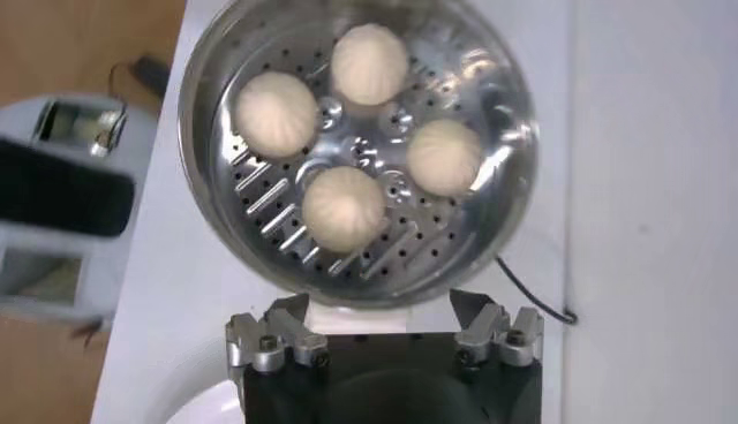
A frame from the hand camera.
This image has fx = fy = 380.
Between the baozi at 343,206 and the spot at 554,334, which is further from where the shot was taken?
The spot at 554,334.
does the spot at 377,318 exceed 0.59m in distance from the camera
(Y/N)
N.
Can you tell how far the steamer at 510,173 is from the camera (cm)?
Approx. 34.0cm.
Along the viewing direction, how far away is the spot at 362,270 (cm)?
Approx. 36.0cm.
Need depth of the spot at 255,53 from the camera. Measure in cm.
Approx. 36.8cm.
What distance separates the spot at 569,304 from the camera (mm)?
Approx. 540mm.
